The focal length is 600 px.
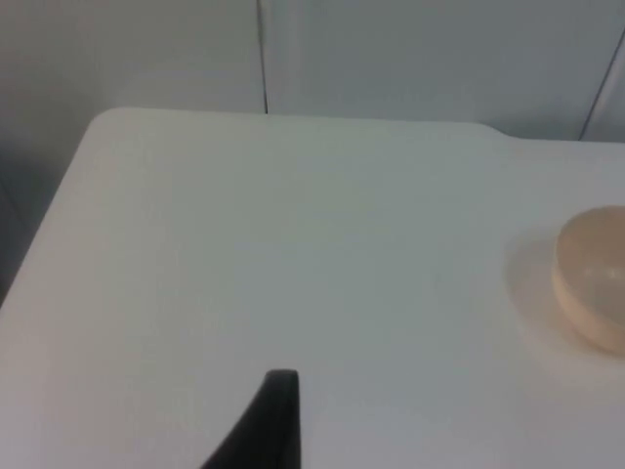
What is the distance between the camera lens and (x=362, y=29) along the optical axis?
649mm

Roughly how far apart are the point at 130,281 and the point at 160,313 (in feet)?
0.159

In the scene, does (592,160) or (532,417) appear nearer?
(532,417)

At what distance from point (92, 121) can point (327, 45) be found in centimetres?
29.4

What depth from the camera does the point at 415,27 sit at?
64.4cm

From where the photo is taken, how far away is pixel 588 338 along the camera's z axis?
0.517m

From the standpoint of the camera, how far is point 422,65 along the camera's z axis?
0.681 meters

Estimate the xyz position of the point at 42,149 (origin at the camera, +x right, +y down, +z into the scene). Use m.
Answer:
(-0.364, -0.128, 0.802)

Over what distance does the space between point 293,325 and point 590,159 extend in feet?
1.348

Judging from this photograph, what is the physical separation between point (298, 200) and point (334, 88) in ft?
0.520

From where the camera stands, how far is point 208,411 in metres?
0.480

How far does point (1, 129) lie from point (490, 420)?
68.5 centimetres

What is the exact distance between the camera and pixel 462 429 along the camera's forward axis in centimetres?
47.8

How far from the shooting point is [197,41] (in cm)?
66.8

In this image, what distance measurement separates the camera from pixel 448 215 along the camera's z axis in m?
0.633

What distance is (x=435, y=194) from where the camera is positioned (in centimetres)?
65.4

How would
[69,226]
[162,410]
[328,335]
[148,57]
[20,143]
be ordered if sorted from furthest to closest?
[20,143]
[148,57]
[69,226]
[328,335]
[162,410]

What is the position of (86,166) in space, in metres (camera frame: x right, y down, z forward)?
(-0.253, -0.087, 0.664)

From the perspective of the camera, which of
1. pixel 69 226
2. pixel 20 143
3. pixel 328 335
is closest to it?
pixel 328 335

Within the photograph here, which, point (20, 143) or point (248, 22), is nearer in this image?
point (248, 22)

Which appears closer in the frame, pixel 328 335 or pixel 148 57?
pixel 328 335

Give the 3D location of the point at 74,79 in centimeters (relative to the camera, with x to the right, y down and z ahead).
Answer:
(-28.6, -19.6, 71.5)

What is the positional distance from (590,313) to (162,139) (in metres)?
0.486
